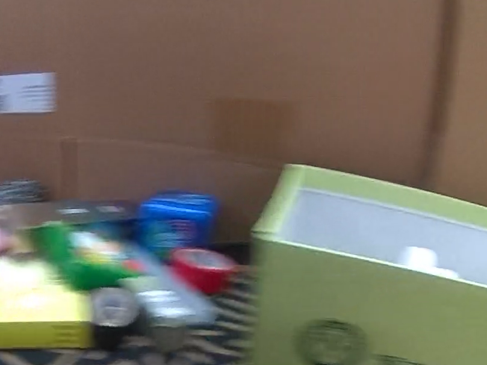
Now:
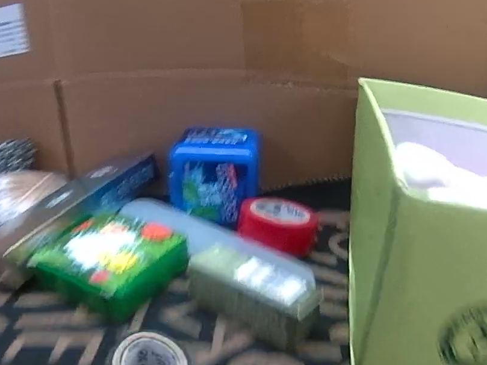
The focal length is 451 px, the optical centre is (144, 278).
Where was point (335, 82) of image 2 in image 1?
[281, 165]
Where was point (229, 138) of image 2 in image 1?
[190, 201]
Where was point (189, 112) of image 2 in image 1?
[166, 178]
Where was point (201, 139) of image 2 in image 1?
[168, 199]
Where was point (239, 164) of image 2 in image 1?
[196, 221]
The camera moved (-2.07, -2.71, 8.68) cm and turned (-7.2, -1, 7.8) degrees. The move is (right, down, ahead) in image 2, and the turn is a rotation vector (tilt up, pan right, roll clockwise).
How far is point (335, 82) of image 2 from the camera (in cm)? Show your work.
In image 1: (281, 165)
Lens distortion: too large to triangulate
Depth ≈ 25.6 cm
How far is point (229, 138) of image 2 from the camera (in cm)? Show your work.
In image 1: (190, 201)
Lens distortion: too large to triangulate
Depth ≈ 27.3 cm
